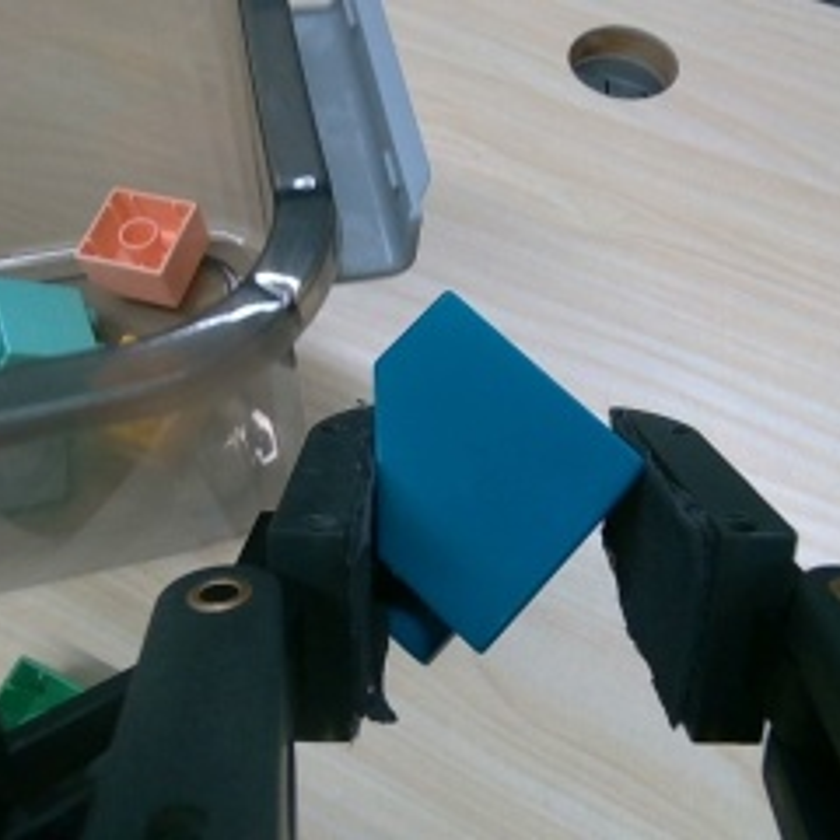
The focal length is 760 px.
[request] If a person looks straight into the lens, is the green brick at pixel (29, 327) on their right side relative to the blue plastic brick at pixel (491, 463)?
A) no
B) yes
[reply] B
[request] Sweeping your eyes across from the right edge, would the orange brick at pixel (141, 243) be seen before or after the midpoint?
A) after
B) before
[reply] A
[request] If this image were split down the middle into two tiles, which tile would hold the orange brick at pixel (141, 243), left or right?
A) right
B) left
[reply] B
[request] If the camera fired its flash, would the orange brick at pixel (141, 243) catch less of that light than the blue plastic brick at pixel (491, 463)?
A) yes
B) no
[reply] A
[request] Someone behind the camera is looking at the blue plastic brick at pixel (491, 463). Which way should they turn their head to see the green brick at pixel (29, 327), right or left?
A) left
B) right
[reply] A
